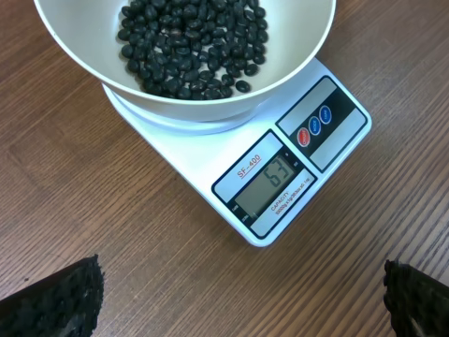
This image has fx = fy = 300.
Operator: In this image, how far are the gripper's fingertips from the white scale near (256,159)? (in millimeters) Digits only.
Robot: 146
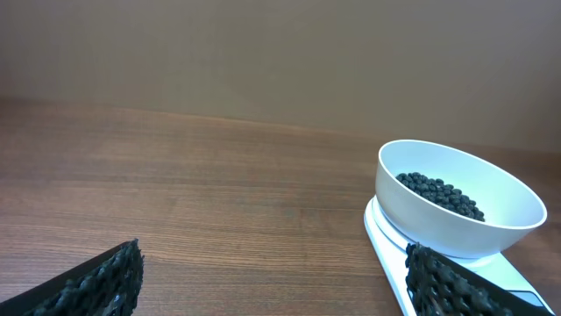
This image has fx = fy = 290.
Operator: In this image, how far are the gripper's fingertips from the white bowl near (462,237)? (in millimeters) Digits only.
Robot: 235
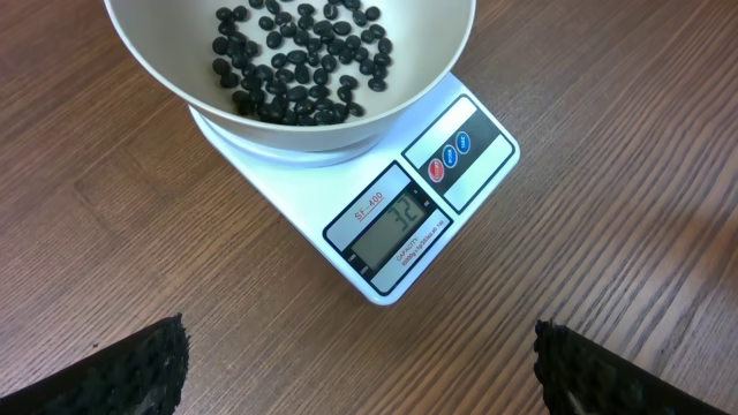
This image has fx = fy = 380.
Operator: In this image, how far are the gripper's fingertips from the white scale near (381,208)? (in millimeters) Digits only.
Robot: 144
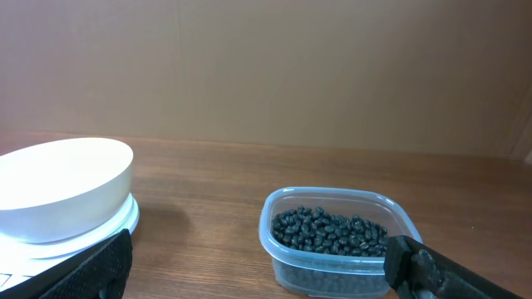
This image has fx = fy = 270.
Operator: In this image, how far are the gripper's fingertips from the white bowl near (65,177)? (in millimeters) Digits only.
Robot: 405
